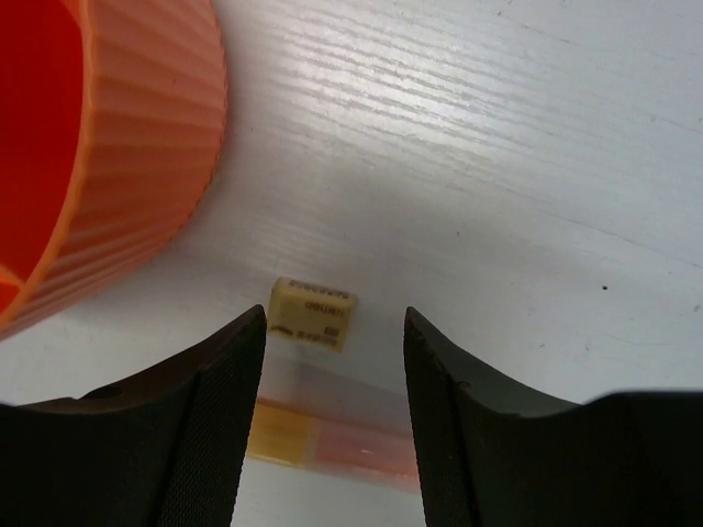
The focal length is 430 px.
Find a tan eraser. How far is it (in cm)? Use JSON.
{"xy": [311, 313], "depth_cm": 16.6}
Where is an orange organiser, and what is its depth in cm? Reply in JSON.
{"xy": [113, 88], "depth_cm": 7.5}
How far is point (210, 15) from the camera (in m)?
0.128
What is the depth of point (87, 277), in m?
0.099
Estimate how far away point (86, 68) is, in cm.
6.9
